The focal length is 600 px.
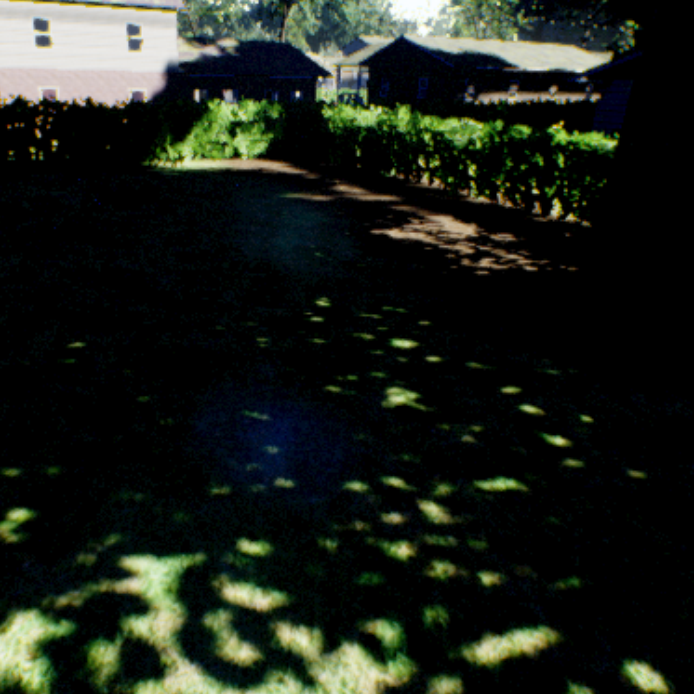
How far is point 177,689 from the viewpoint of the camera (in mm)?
3574

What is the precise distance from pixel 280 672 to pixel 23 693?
1.53 meters

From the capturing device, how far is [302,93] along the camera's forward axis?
131 ft

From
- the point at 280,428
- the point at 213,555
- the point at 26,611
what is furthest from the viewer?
the point at 280,428

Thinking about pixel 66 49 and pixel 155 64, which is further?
pixel 155 64

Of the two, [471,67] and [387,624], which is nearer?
[387,624]

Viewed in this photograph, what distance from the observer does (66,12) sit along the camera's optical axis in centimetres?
3021

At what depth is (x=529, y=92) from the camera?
52.2 meters

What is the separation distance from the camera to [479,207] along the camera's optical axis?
1783cm

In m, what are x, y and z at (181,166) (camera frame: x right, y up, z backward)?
(-6.68, 7.26, -22.99)

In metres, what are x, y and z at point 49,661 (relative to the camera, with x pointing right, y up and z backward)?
(-1.87, -1.96, -3.63)

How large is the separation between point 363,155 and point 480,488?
19786 millimetres

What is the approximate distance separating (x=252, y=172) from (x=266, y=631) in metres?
20.6

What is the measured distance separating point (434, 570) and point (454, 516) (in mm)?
683

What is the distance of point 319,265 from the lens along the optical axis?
1169 centimetres

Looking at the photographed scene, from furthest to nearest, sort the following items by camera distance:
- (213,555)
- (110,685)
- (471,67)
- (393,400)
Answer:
(471,67)
(393,400)
(213,555)
(110,685)

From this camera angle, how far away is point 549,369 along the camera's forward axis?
26.4ft

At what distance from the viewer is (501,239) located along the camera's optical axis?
47.2ft

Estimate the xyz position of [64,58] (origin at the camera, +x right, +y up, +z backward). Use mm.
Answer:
(-15748, 16065, -30972)

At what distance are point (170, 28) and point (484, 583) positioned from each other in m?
37.4

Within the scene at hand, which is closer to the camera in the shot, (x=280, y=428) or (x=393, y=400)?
(x=280, y=428)

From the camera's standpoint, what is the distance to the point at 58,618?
3.91 m

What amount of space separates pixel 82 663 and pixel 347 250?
10.1 m
